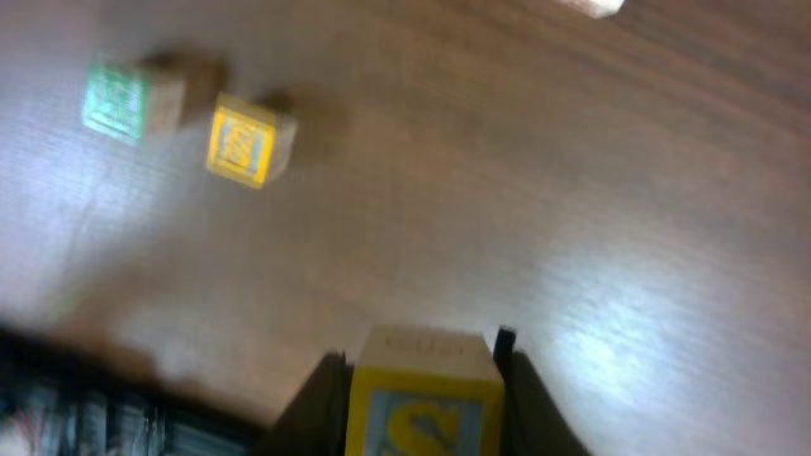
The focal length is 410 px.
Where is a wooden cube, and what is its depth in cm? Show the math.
Position in the image: (426, 394)
Opposite edges: (351, 390), (503, 390)
Apparent size = 503 - 351 = 152 px
Actual size ≈ 2.9 cm
Distance from the camera = focal length × actual size / apparent size = 410 × 2.9 / 152 = 7.8 cm
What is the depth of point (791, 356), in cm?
25.5
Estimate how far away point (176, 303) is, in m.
0.296
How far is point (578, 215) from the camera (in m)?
0.236
